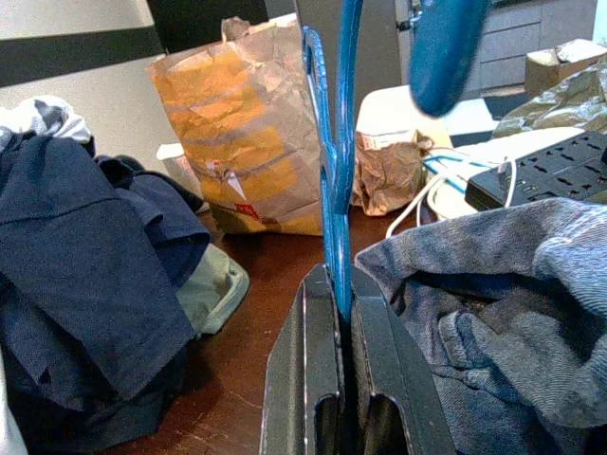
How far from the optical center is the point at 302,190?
0.484m

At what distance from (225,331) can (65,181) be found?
0.205m

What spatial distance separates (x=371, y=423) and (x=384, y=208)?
18.16 inches

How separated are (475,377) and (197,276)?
30.0 cm

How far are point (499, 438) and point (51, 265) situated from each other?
0.313 m

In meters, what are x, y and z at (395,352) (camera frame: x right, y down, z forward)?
(0.017, 0.025, 0.073)

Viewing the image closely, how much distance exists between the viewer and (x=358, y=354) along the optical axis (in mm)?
75

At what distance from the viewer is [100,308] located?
0.287m

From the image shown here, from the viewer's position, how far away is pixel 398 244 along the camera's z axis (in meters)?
0.223

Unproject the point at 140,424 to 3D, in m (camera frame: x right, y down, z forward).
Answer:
(-0.127, 0.158, 0.300)

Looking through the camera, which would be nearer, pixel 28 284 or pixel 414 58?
pixel 414 58

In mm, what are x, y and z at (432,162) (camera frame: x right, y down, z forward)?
(174, -80, 524)

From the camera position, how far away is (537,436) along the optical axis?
6.84 inches

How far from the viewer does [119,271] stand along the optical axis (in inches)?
12.25

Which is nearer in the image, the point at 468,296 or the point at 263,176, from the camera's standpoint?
the point at 468,296

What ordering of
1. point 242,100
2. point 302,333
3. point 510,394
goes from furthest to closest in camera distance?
point 242,100
point 510,394
point 302,333

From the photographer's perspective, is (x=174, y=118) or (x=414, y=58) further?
(x=174, y=118)

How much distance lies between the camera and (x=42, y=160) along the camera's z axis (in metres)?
0.358

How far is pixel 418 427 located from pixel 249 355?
312mm

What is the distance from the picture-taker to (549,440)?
0.171 m

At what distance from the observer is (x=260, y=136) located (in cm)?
45.2

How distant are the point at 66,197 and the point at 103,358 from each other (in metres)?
0.148

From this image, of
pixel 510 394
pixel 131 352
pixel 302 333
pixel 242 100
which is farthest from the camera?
pixel 242 100
